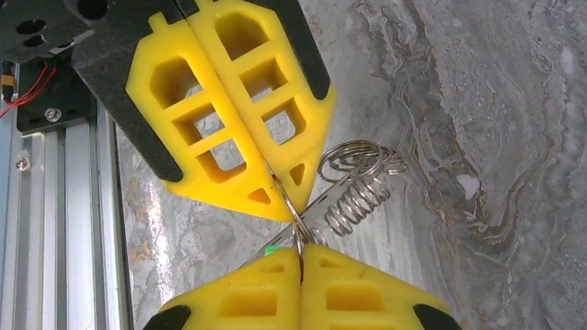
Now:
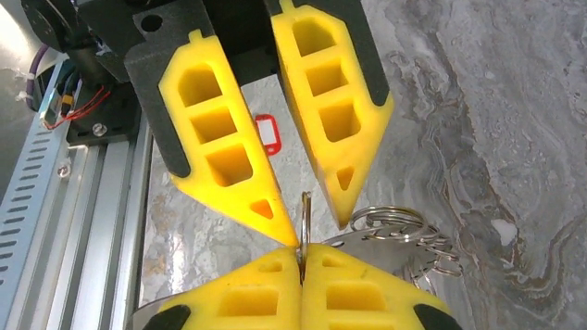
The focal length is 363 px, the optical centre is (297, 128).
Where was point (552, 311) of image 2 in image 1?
[506, 254]
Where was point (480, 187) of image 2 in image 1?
[447, 144]
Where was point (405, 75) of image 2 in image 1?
[373, 27]
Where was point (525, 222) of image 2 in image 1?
[487, 175]
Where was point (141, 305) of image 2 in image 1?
[133, 293]
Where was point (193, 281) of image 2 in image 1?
[181, 263]
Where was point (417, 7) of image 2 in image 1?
out of view
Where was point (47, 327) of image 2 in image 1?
[43, 323]
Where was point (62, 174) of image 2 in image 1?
[22, 168]
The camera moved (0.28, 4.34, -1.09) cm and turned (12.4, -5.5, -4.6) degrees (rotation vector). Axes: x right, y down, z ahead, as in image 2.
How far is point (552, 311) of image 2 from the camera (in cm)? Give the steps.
Same point in image 1: (506, 254)
Lens distortion: small
With the camera's turn undone = (506, 254) rotated by (-12.4, 5.5, 4.6) degrees = (568, 386)
Disparity in y = 386 − 311 = 75 px
Pixels from centre = 386 − 128 = 258 px
Depth = (focal length × move down − pixels from centre × move ahead) / disparity = (363 × 4.34 − 258 × (-1.09)) / 75 = (1575.42 − (-281.22)) / 75 = 1856.64 / 75 = 24.8 cm
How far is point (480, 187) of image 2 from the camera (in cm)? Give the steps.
Same point in image 1: (447, 144)
Lens distortion: small
With the camera's turn undone = (447, 144) rotated by (-12.4, 5.5, 4.6) degrees = (491, 242)
Disparity in y = 242 − 187 = 55 px
Pixels from centre = 242 − 128 = 114 px
Depth = (focal length × move down − pixels from centre × move ahead) / disparity = (363 × 4.34 − 114 × (-1.09)) / 55 = (1575.42 − (-124.26)) / 55 = 1699.68 / 55 = 30.9 cm
